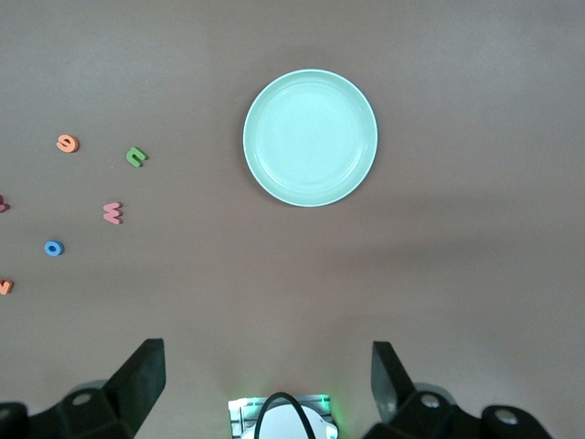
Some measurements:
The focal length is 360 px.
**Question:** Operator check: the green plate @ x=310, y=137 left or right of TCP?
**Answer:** right

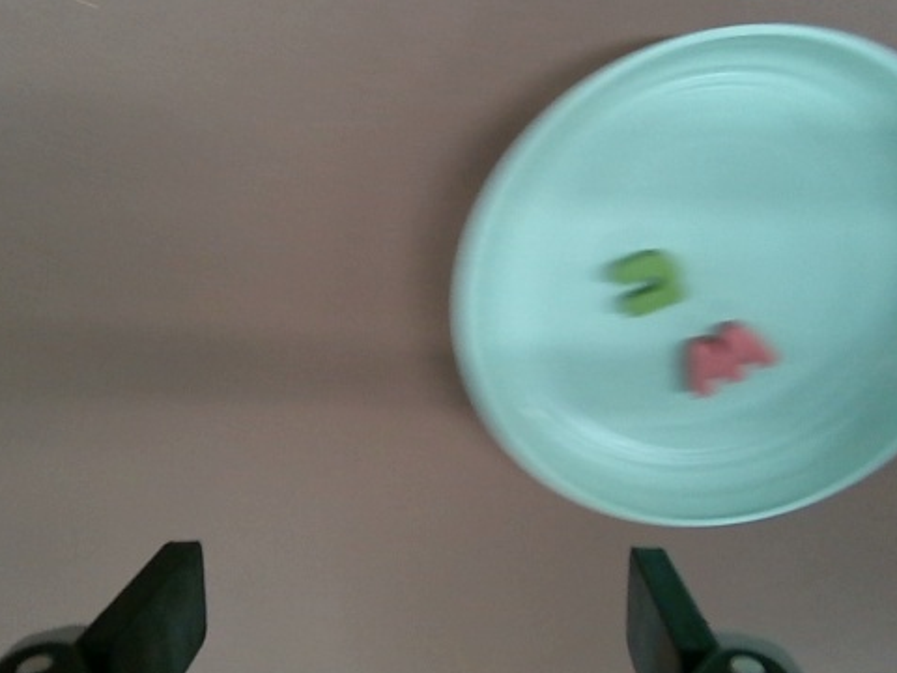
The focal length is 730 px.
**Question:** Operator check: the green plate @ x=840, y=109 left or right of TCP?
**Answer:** right

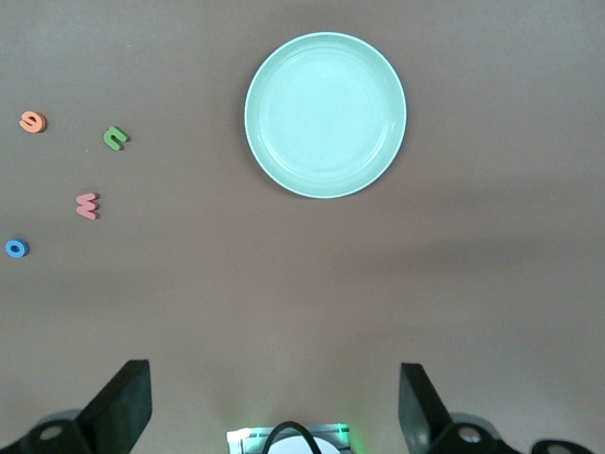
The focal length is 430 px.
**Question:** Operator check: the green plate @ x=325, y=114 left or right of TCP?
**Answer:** right

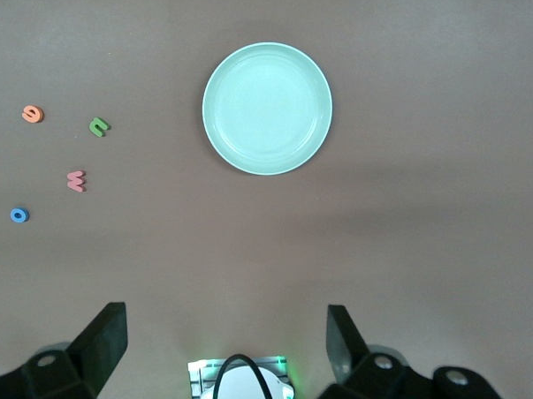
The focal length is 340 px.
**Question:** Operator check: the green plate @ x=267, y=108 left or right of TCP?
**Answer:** right

